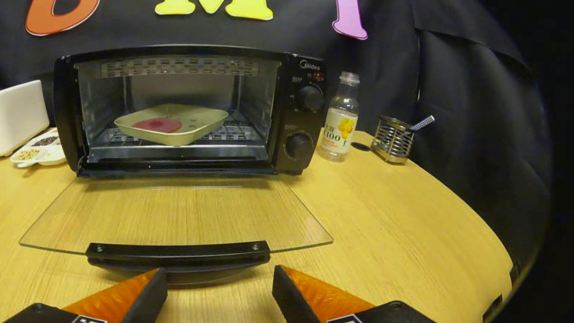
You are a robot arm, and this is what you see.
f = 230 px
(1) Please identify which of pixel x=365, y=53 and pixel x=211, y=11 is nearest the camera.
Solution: Pixel x=211, y=11.
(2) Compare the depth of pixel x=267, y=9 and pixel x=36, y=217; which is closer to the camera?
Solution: Pixel x=36, y=217.
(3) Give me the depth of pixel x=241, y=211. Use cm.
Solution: 24.6 cm.
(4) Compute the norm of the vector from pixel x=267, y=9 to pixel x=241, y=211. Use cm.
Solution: 63.4 cm.
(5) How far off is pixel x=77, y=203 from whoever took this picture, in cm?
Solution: 17.6 cm.
